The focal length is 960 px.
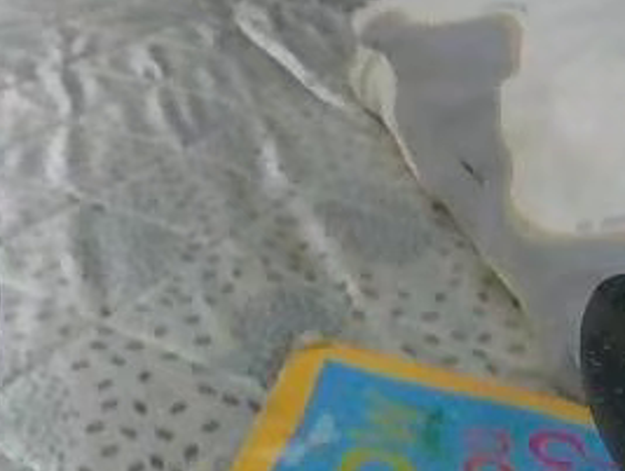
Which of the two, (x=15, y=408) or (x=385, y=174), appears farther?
(x=385, y=174)

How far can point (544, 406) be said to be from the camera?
0.434 metres

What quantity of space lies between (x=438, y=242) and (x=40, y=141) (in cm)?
29.3

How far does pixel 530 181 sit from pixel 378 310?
0.104 metres

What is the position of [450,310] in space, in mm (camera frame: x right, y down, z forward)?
(72, 40, 510)

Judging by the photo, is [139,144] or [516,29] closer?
[516,29]

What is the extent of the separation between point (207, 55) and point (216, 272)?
1.193 feet

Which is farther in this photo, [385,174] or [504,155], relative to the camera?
[385,174]

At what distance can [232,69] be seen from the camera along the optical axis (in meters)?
0.804

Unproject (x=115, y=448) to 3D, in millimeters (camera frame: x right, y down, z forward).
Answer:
(-83, 90, 396)

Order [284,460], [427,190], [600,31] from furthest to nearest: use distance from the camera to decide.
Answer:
[427,190] → [600,31] → [284,460]

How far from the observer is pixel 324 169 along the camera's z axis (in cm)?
64.6

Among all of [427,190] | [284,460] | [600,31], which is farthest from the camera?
[427,190]

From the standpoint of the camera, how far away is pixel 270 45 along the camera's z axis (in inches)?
33.91

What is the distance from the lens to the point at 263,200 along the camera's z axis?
60.3cm

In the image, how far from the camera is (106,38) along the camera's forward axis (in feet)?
2.828

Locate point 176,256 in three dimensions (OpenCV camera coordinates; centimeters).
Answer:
(-7.7, 1.2, 53.5)

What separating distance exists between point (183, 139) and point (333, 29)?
28.1 cm

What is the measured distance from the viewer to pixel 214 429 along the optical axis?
1.352 feet

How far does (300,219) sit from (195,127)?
6.14 inches

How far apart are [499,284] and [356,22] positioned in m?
0.273

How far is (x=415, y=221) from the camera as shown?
59.0 centimetres

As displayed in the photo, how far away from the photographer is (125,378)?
1.436ft
